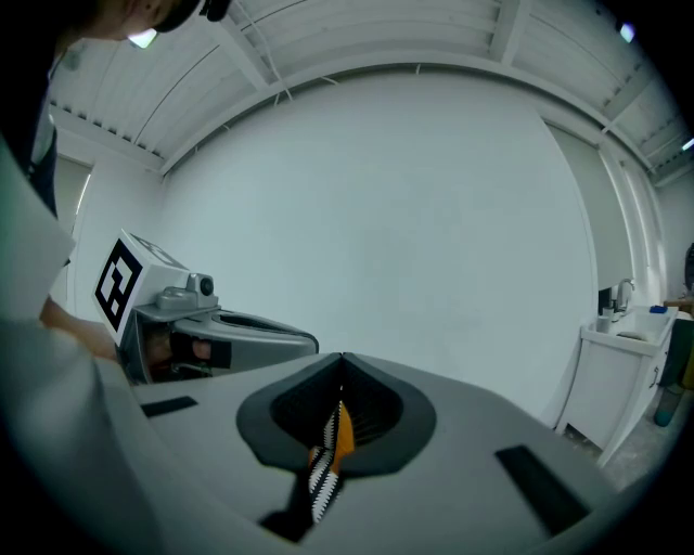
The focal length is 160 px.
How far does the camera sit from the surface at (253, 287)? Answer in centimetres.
87.8 centimetres
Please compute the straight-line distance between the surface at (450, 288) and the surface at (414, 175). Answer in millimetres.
572 millimetres
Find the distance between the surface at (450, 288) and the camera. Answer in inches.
24.8 inches
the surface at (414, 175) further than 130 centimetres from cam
no
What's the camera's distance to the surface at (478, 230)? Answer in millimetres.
611 millimetres
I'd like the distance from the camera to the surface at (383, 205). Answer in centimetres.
73.5 centimetres
